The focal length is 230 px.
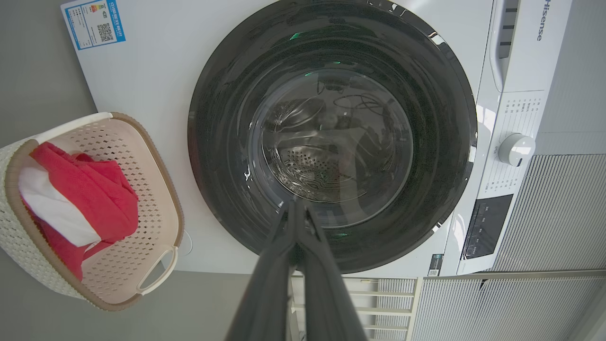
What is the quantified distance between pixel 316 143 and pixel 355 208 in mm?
139

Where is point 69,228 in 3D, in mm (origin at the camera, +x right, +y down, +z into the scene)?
(-242, 66, 229)

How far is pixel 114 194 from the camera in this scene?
276 mm

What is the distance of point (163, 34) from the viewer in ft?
1.097

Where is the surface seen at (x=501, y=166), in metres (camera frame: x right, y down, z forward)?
(0.332, 0.003, 0.374)

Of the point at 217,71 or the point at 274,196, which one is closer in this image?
the point at 217,71

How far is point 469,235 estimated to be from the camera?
427mm

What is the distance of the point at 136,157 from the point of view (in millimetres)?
392

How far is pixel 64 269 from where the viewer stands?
0.246 metres

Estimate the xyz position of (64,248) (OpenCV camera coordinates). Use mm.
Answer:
(-263, 93, 242)

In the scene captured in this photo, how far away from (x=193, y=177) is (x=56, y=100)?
0.232 m

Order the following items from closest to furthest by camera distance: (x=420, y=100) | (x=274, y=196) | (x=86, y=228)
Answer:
(x=86, y=228), (x=420, y=100), (x=274, y=196)

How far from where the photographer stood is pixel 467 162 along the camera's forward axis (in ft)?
1.102

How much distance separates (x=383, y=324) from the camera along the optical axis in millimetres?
1321

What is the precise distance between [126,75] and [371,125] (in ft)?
1.335

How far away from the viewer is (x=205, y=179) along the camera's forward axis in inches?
15.65

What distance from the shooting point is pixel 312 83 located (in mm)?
356

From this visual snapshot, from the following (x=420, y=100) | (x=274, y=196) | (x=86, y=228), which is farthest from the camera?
(x=274, y=196)

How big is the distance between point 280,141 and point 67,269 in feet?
1.065

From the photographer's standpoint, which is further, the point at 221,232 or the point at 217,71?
the point at 221,232

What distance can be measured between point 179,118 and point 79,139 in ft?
0.511

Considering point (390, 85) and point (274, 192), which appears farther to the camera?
point (274, 192)

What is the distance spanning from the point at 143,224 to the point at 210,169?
7.22 inches
